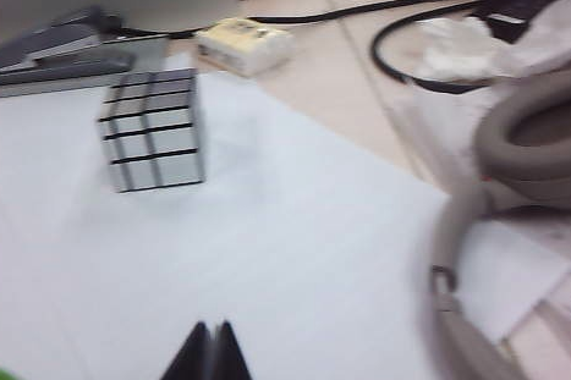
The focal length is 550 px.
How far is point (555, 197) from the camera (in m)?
0.285
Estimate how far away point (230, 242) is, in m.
0.318
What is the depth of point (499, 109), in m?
0.330
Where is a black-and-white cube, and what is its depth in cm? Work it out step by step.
Pixel: (153, 132)
Edge pixels: (144, 72), (156, 188)
Size in pixels = sqrt((156 - 144)^2 + (188 - 72)^2) = 117 px
Actual size: about 8.0 cm
Depth = focal length * actual size / size in pixels = 550 * 8.0 / 117 = 37.6 cm
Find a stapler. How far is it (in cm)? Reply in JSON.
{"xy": [50, 50], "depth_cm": 50.7}
